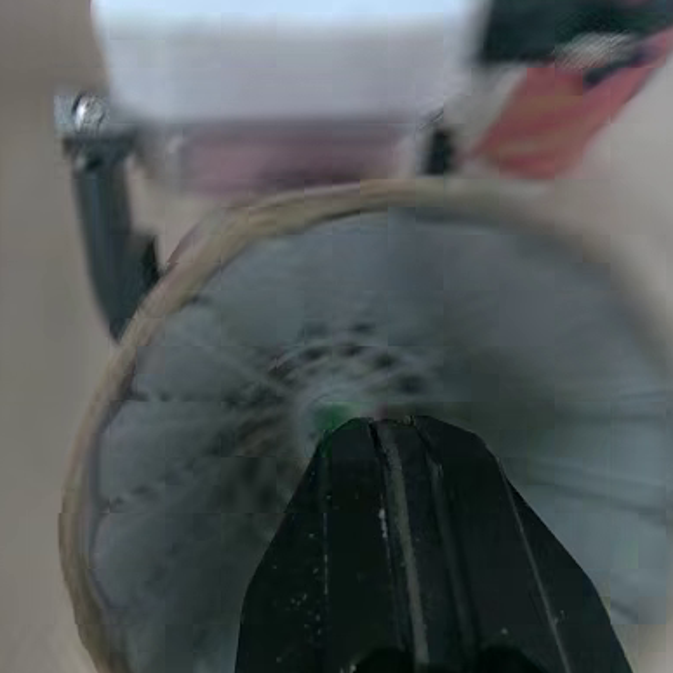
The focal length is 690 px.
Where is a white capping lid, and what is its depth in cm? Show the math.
Location: (211, 39)
Edges: (99, 39), (466, 39)
Size in the image = 466 − 99 = 367 px
Real size ≈ 4.4 cm
Distance = focal length × real size ÷ size in the image = 690 × 4.4 ÷ 367 = 8.3 cm
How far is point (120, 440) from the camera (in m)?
0.082
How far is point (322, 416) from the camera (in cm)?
12.0
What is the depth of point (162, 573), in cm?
9.1
